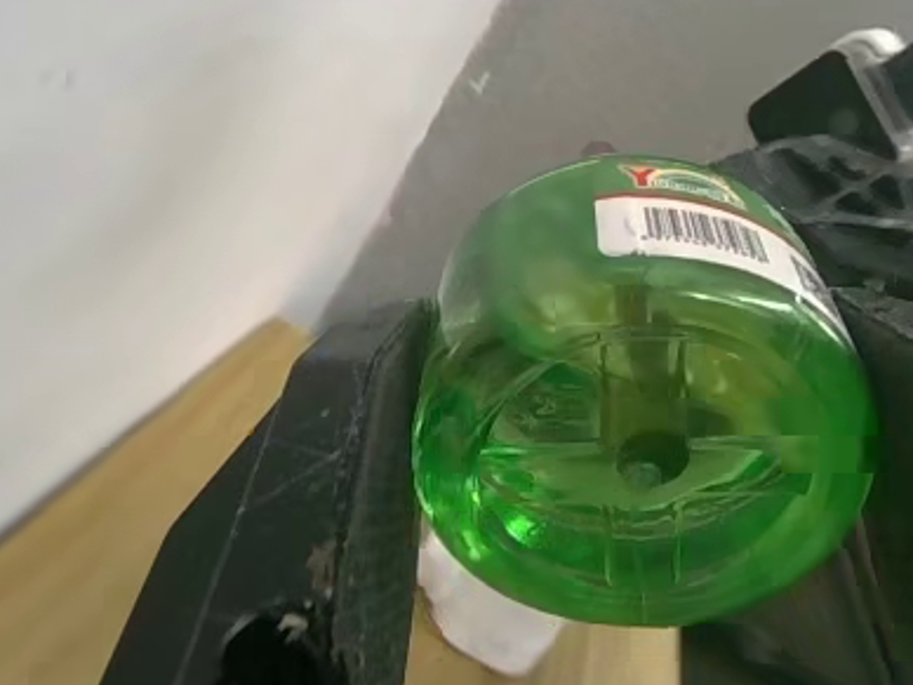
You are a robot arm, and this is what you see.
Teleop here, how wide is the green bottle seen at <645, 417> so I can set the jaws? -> about 4.1 centimetres
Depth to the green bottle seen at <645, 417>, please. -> about 8.6 centimetres
